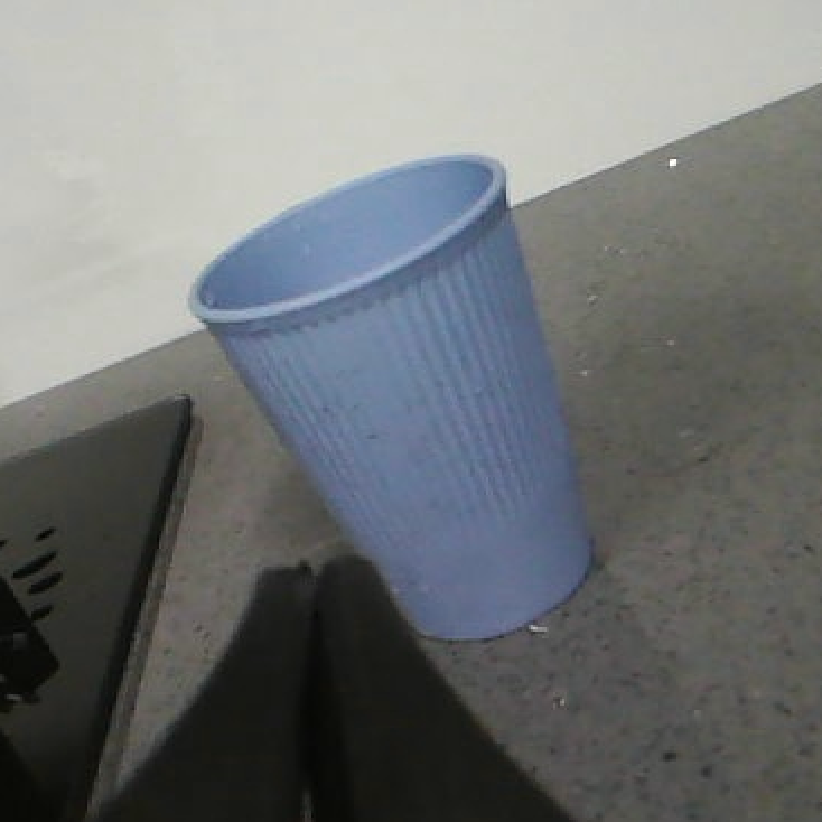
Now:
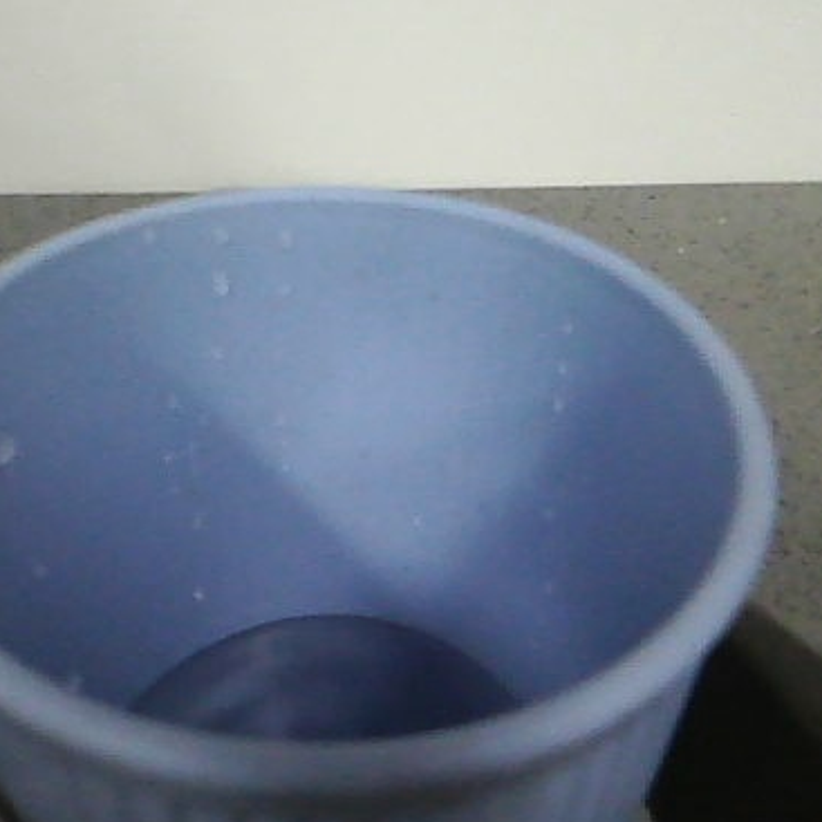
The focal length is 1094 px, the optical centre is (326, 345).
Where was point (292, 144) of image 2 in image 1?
hidden
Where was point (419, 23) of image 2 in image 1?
[434, 117]
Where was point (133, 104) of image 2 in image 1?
hidden
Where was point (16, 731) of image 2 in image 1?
on the gripper
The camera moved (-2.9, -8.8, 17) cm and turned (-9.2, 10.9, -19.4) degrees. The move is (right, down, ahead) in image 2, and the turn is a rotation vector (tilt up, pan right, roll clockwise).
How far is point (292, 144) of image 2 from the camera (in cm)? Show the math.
Match in image 1: hidden, so can't triangulate
Depth ~ 39.5 cm
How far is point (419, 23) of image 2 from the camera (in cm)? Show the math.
Match in image 1: (434, 117)
Lens distortion: small
With the camera's turn undone = (434, 117) rotated by (9.2, -10.9, 19.4) degrees = (332, -53)
Disparity in x = 332 - 419 = -87 px
Pixels from centre = 332 - 326 = 6 px
Depth = (focal length * move right - pixels from centre * move ahead) / disparity = (1094 * (-2.9) - 6 * 17) / (-87) = (-3172.6 - 102) / (-87) = -3274.6 / (-87) = 37.6 cm
